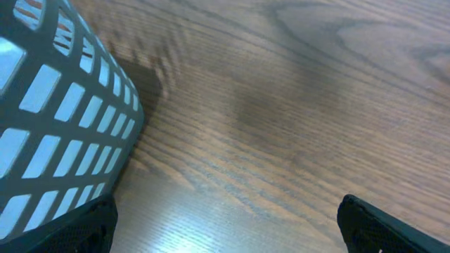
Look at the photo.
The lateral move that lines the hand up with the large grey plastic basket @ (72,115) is 9.6 cm to the left.
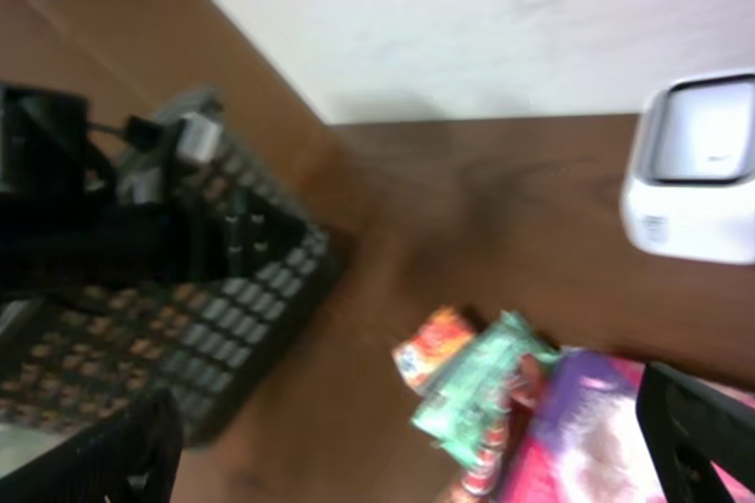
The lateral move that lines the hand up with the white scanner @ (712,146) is 22.0 cm to the right.
